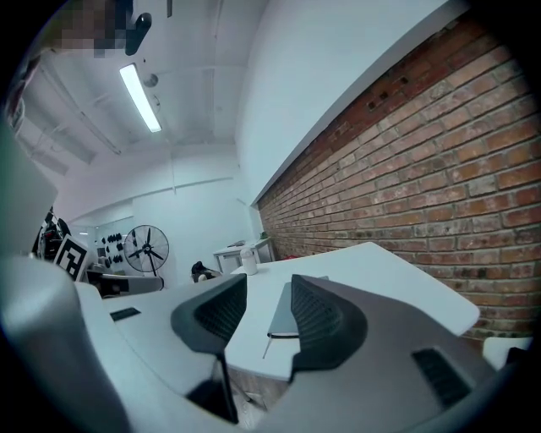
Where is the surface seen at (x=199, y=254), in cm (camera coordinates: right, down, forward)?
(-136.8, 77.6, 219.1)

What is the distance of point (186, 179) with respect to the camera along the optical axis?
7.670 feet

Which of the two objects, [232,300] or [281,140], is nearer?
[232,300]

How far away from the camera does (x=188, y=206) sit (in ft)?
7.485

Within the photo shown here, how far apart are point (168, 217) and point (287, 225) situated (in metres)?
2.303

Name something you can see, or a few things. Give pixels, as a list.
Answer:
- notebook (281,314)

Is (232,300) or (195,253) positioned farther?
(195,253)

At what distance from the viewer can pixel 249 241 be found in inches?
82.23

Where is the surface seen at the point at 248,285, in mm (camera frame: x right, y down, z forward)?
(-91, 303, 492)

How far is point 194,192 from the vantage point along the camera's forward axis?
7.748ft

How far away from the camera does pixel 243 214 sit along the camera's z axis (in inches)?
102.00

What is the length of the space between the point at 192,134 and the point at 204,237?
7.391ft

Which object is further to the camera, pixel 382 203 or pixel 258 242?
pixel 258 242

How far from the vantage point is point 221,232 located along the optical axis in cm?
239.8

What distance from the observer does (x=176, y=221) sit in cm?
215.9

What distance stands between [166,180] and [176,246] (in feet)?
4.528

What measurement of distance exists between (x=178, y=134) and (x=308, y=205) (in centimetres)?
302.9

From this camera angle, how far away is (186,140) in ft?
7.801
